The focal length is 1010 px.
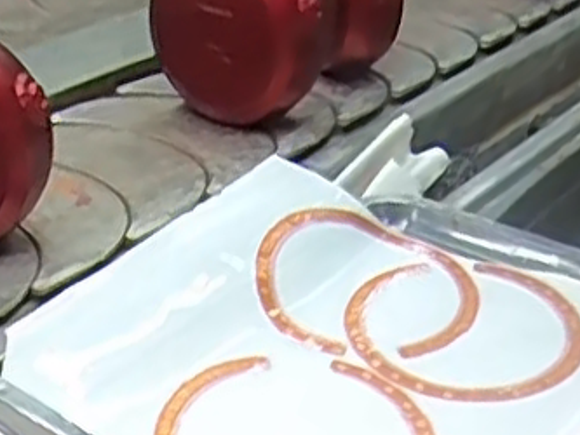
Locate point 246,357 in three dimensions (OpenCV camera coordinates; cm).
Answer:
(-2.5, 8.0, 57.0)

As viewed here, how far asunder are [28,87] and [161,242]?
0.402ft

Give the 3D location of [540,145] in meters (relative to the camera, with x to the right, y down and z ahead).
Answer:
(0.205, -0.059, 0.838)

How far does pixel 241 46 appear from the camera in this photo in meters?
0.777

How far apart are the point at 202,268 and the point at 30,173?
0.116 meters

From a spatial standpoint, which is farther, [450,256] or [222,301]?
[450,256]

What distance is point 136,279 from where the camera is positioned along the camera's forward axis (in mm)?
593

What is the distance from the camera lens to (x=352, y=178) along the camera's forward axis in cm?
72.1

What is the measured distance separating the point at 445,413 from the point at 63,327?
0.212 meters

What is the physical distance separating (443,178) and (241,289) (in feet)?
0.840

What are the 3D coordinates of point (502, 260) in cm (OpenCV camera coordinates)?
(13.6, 2.8, 65.0)

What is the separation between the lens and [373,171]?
746 millimetres

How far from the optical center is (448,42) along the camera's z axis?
3.302ft

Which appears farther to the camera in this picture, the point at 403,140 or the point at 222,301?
the point at 403,140

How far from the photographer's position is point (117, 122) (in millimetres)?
798

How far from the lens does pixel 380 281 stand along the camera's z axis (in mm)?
657

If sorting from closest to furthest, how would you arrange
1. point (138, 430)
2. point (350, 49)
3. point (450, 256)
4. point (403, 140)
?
1. point (138, 430)
2. point (450, 256)
3. point (403, 140)
4. point (350, 49)

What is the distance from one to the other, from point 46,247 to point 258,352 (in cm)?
16.3

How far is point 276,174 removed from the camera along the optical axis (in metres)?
0.710

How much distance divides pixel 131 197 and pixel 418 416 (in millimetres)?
268

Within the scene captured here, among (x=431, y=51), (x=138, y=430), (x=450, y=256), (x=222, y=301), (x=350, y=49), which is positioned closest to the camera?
(x=138, y=430)

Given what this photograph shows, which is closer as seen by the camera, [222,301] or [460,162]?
[222,301]

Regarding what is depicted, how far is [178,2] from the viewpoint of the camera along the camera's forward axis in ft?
2.606
